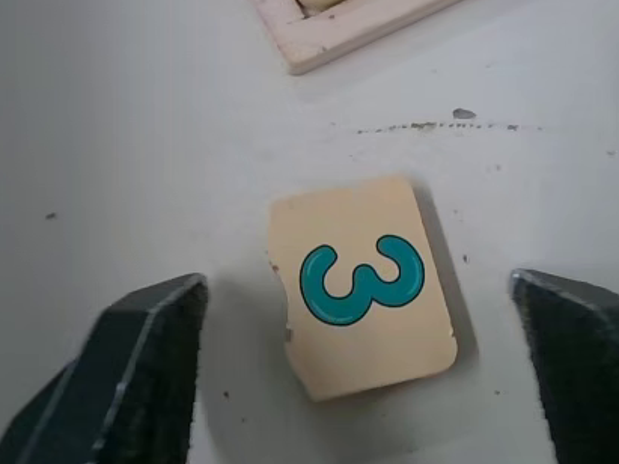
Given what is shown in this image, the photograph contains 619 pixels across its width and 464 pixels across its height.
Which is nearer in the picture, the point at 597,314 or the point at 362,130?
the point at 597,314

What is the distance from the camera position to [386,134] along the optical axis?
113 mm

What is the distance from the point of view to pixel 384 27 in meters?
0.119

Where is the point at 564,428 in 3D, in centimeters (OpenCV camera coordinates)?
(3.9, 3.1, 8.9)

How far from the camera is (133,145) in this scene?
115 mm

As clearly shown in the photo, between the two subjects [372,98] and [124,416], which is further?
[372,98]

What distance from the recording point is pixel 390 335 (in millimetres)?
98

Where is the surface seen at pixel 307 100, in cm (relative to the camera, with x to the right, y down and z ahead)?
(-0.1, -2.6, 11.6)

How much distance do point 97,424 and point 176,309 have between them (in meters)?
0.030

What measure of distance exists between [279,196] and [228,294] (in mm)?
21

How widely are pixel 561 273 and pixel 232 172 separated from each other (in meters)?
0.063

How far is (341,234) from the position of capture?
0.104 metres

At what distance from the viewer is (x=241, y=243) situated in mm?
108

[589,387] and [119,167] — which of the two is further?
[119,167]

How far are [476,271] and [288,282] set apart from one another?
0.034 m

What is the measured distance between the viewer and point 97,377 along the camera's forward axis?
0.066 m

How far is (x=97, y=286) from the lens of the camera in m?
0.106

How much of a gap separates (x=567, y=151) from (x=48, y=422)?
0.098 m

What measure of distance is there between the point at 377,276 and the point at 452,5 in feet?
0.197

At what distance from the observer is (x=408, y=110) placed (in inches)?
4.51

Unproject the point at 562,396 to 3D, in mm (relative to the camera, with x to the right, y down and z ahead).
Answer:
(39, 26, 89)
